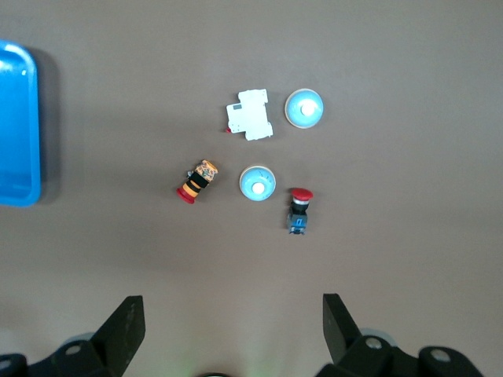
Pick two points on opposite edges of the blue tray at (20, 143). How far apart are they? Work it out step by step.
True size ≈ 25.7 cm
Opposite edges: (20, 46), (20, 206)
Size in pixels = 206 - 46 = 160 px
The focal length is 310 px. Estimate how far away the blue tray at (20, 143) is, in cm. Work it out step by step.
Depth = focal length × true size / size in pixels = 310 × 25.7 / 160 = 49.8 cm
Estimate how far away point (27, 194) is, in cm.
52.3
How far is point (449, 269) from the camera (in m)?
0.61
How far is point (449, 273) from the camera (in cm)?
61.7
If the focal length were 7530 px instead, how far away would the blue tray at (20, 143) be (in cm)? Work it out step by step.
Depth = focal length × true size / size in pixels = 7530 × 25.7 / 160 = 1209.5 cm
